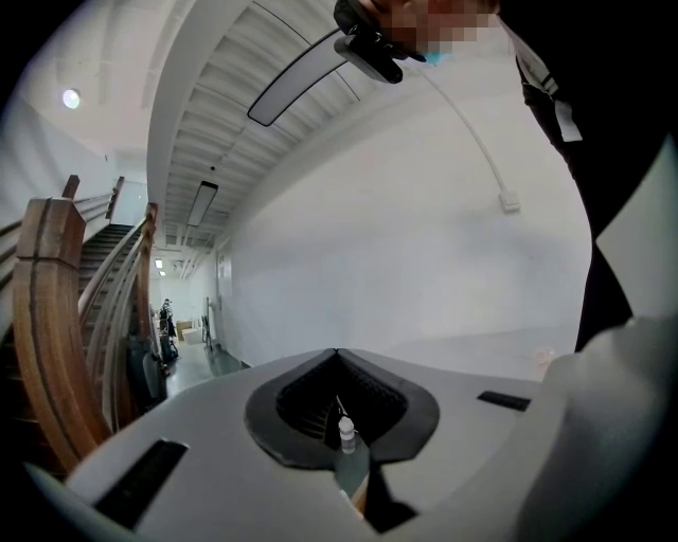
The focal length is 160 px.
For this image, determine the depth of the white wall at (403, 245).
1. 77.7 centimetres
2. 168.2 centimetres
1
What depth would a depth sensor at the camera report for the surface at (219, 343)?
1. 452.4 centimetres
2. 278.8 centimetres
2
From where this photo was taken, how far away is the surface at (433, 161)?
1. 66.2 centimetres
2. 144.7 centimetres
1
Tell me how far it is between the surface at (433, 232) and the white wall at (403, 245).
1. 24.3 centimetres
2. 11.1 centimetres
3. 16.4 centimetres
3
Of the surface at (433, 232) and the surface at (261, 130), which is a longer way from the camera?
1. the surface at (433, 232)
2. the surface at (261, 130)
2
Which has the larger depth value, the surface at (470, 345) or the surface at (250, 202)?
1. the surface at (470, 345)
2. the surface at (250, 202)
2
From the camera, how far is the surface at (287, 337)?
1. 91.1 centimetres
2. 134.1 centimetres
2
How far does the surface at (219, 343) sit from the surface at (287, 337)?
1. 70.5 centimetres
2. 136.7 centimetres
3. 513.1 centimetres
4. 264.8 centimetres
4
